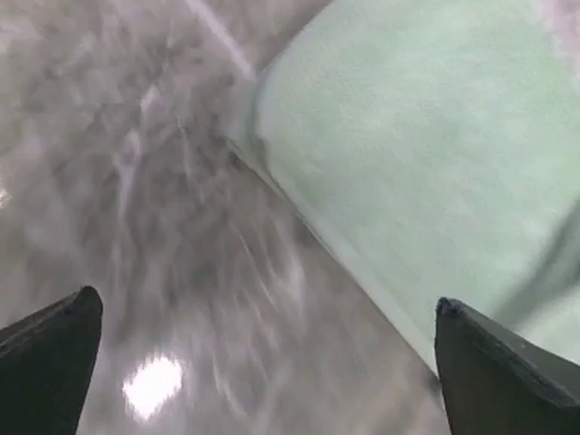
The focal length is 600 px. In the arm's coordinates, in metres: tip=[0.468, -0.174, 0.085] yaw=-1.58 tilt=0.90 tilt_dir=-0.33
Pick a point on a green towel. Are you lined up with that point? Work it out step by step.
Green towel: pixel (423, 126)
Going straight down, the gripper lands at: (209, 284)
Gap right in the image ≈ 0.083 m
Gap up in the image ≈ 0.060 m
Image right, in the arm's axes = (cos(yaw), sin(yaw)) = (cos(-1.58), sin(-1.58)) = (-0.009, -1.000)
Image up, in the arm's axes = (-sin(yaw), cos(yaw)) = (1.000, -0.009)
Move = gap right * image right + gap up * image up = 0.083 * (-0.009, -1.000) + 0.060 * (1.000, -0.009) = (0.059, -0.084) m
Goal = tip + move = (0.468, -0.174) + (0.059, -0.084) = (0.527, -0.258) m
Length of the move = sqrt(0.059^2 + (-0.084)^2) = 0.103 m
Lined up (within 0.02 m)? 0.103 >= 0.02, so no
